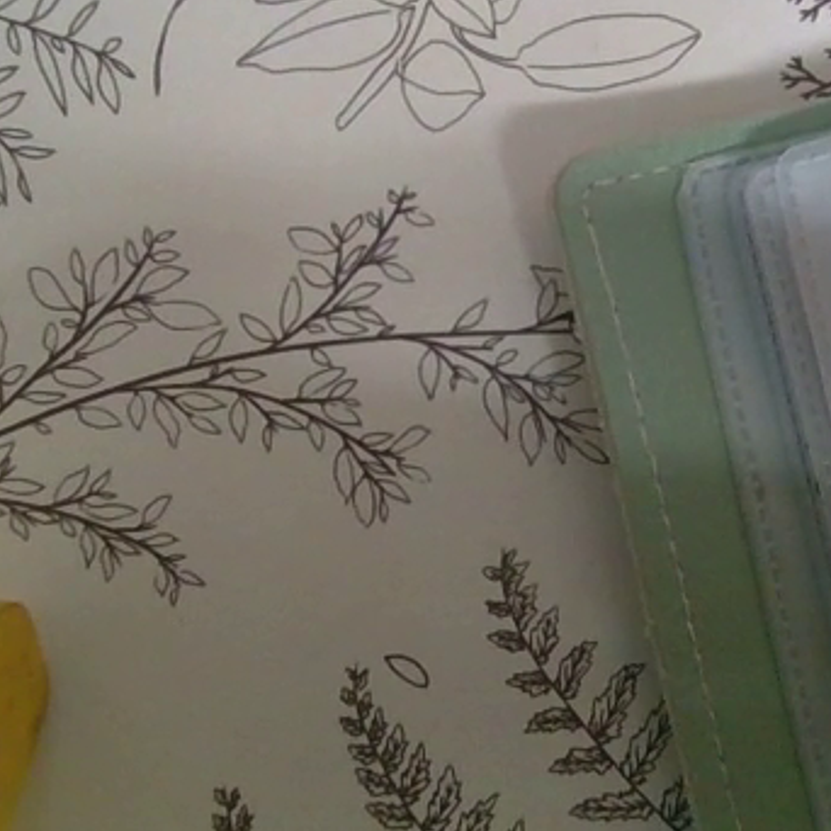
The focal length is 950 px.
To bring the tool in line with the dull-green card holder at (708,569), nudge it right.
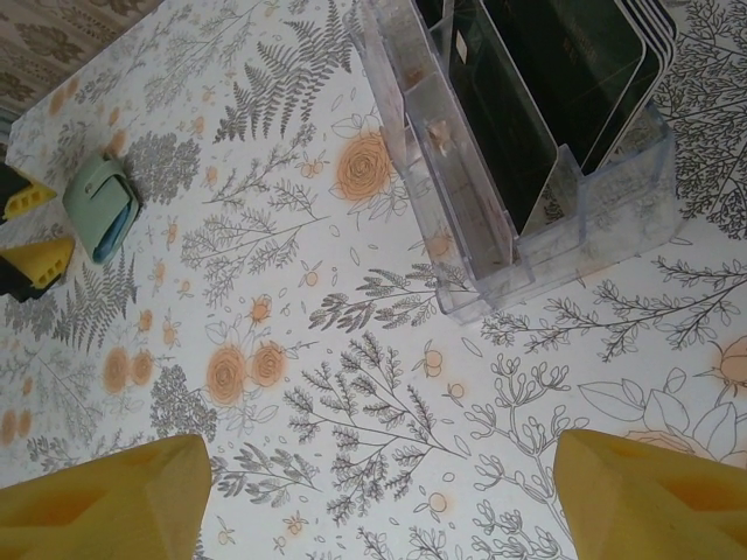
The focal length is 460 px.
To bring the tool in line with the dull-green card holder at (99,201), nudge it left.
